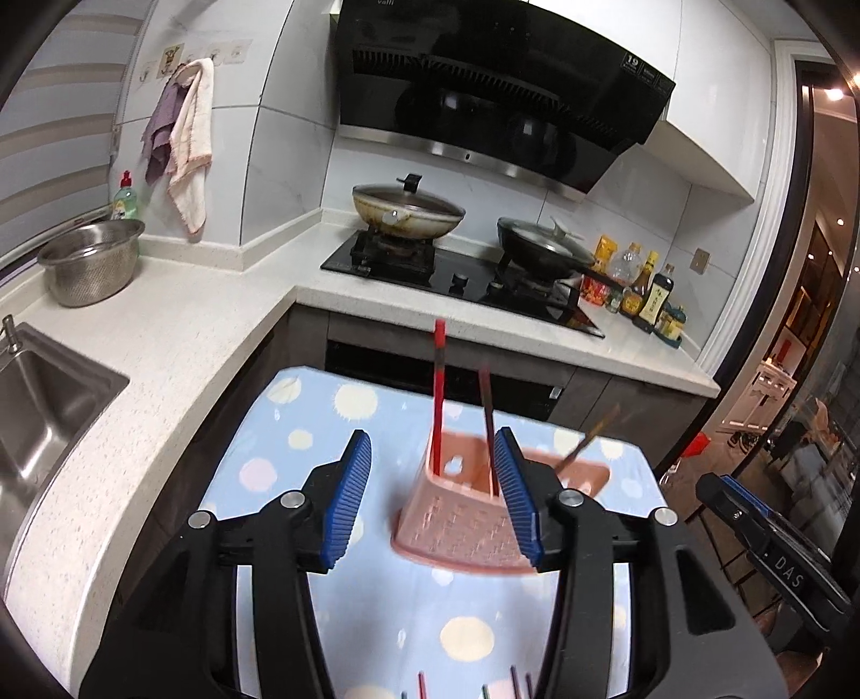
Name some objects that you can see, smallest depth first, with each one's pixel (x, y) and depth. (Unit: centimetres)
- pink plastic basket: [452, 519]; 24.9 cm
- red chopstick: [439, 333]; 25.8 cm
- white towel: [191, 153]; 43.2 cm
- black wok: [547, 254]; 81.7 cm
- black gas stove: [422, 265]; 87.4 cm

